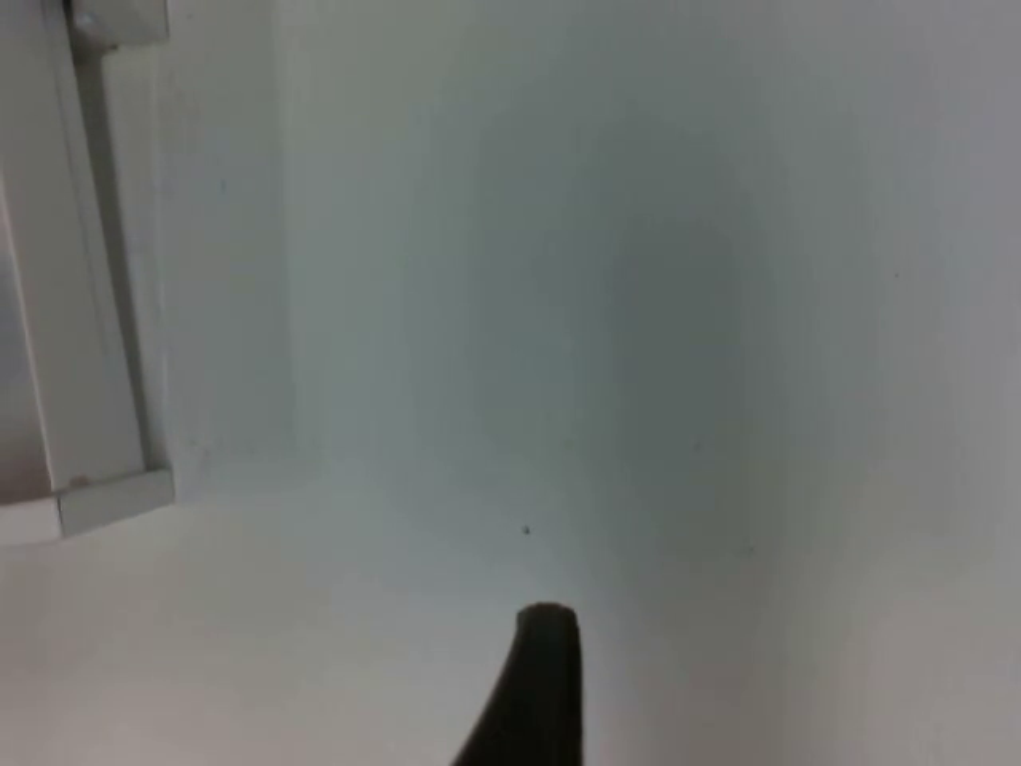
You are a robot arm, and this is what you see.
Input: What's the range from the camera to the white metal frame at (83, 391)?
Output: 0.304 m.
